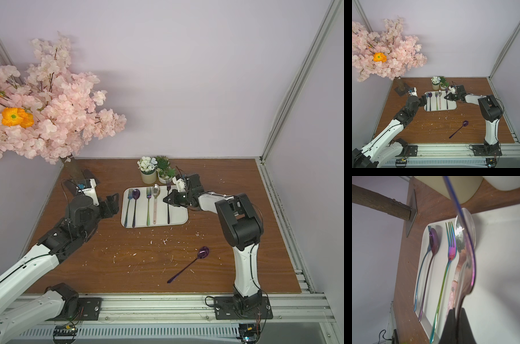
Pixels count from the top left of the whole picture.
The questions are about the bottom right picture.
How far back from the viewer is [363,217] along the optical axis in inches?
23.14

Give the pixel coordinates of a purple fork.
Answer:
(472, 265)

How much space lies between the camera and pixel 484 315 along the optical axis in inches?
4.17

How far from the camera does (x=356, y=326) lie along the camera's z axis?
2.273 ft

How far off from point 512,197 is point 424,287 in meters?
0.26

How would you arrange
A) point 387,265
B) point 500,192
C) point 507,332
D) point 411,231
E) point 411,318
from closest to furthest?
point 507,332 → point 500,192 → point 411,318 → point 411,231 → point 387,265

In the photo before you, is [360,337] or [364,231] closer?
[364,231]

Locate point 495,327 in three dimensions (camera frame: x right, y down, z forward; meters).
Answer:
(0.065, 0.069, 0.092)

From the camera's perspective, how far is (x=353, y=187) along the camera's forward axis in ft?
1.30

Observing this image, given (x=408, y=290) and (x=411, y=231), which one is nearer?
(x=408, y=290)

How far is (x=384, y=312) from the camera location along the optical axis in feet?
2.44

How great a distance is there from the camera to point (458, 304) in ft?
0.28

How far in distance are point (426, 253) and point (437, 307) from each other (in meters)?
0.13

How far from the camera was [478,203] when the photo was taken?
0.432ft

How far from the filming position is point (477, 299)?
0.12 meters

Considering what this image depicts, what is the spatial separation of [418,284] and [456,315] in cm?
24.0

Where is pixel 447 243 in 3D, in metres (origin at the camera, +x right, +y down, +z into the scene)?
(0.026, -0.031, 0.192)

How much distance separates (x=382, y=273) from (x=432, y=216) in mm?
558
